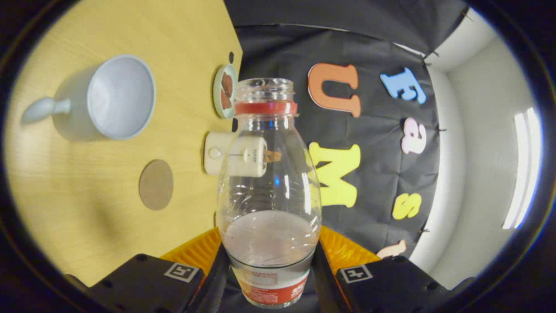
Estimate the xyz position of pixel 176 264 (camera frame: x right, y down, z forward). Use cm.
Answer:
(-5.1, 6.4, 6.7)

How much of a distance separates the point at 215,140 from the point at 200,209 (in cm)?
22.7

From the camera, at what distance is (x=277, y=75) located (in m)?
0.82

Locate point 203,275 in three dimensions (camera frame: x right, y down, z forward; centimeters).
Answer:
(-3.7, 6.9, 6.7)

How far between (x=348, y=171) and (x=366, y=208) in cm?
27.1

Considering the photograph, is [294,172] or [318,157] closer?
[294,172]

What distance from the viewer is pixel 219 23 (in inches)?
19.15

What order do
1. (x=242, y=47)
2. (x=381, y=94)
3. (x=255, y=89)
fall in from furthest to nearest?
(x=381, y=94) > (x=242, y=47) > (x=255, y=89)

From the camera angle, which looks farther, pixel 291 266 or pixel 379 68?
pixel 379 68

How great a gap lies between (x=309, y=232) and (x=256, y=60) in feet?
3.13

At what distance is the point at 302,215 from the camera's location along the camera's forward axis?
91mm

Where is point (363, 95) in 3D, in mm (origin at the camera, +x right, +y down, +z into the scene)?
(477, -382, 887)

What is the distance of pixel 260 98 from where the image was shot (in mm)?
87

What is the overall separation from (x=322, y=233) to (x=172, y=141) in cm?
35.8

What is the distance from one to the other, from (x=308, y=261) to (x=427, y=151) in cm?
132.6

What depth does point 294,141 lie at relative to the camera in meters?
0.09

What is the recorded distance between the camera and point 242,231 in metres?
0.09

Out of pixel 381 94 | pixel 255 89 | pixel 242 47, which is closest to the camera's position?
pixel 255 89

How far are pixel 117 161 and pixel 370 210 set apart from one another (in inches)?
42.52

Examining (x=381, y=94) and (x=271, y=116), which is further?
(x=381, y=94)

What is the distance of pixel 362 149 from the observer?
2.873 ft

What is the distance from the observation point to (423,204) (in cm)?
95.4

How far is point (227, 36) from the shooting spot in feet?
1.93
